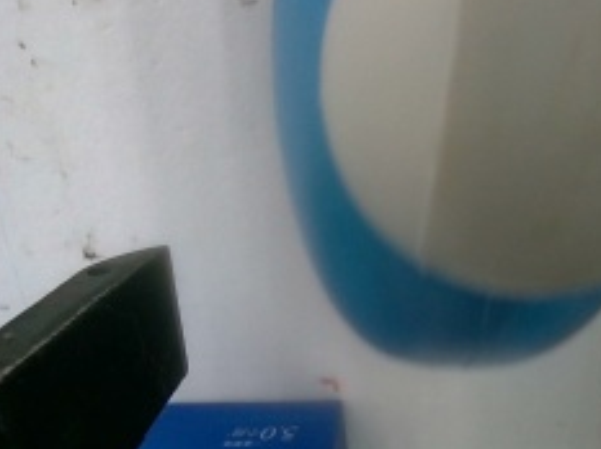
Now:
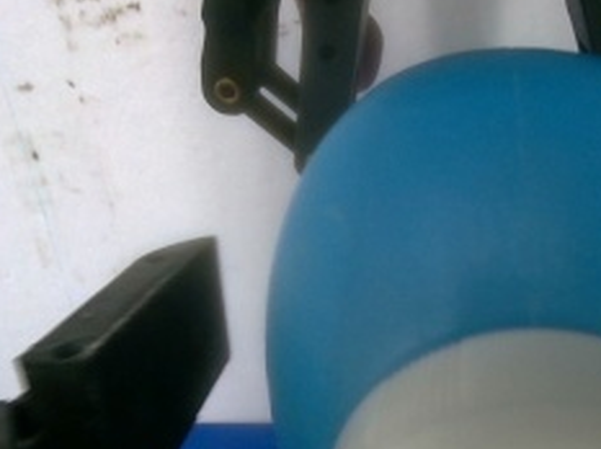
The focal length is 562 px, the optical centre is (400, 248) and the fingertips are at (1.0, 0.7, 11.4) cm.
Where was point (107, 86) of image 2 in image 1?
[61, 49]
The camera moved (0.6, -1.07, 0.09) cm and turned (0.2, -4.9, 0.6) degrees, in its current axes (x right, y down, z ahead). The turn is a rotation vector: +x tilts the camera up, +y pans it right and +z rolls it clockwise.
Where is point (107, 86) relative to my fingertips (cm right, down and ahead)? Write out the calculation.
Match in image 1: (61, 49)
Lens distortion: small
Without the rotation = (61, 49) rotated by (-0.2, 4.9, -0.6) degrees = (122, 63)
Disparity in y = 63 - 86 = -23 px
Pixels from centre = 63 - 248 = -185 px
Depth = (focal length * move down - pixels from centre * move ahead) / disparity = (562 * (-1.07) - (-185) * 0.09) / (-23) = (-601.34 - (-16.65)) / (-23) = -584.69 / (-23) = 25.4 cm
Right of the camera: about -13.4 cm
Down from the camera: about -7.4 cm
From the fingertips = (right, down, depth) - fingertips = (-13.4, -7.4, 25.4) - (1.0, 0.7, 11.4) = (-14.4, -8.1, 14.0) cm
Between the fingers? no
